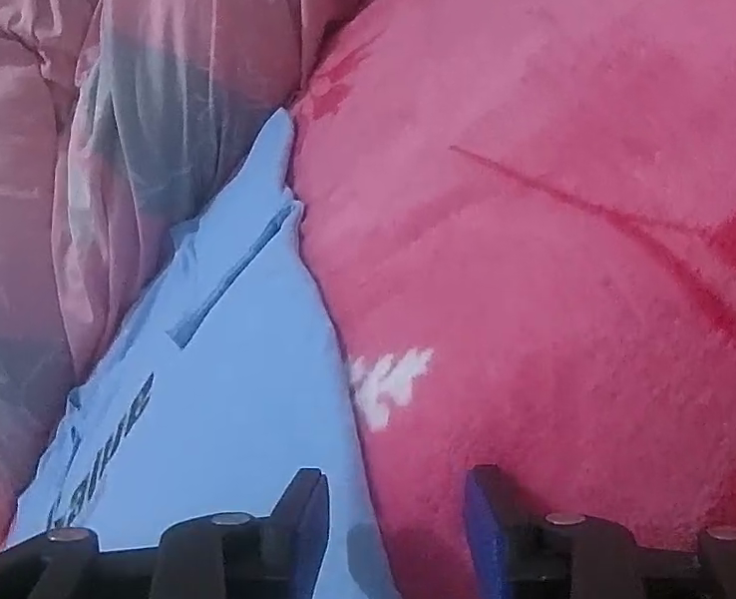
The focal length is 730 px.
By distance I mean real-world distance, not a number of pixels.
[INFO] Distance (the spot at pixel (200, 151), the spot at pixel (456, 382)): 481 mm
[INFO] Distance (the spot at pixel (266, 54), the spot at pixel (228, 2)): 55 mm
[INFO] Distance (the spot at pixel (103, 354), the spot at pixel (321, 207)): 402 mm
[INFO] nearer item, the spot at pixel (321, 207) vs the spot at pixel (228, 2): the spot at pixel (321, 207)
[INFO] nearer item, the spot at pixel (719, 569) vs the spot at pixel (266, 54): the spot at pixel (719, 569)
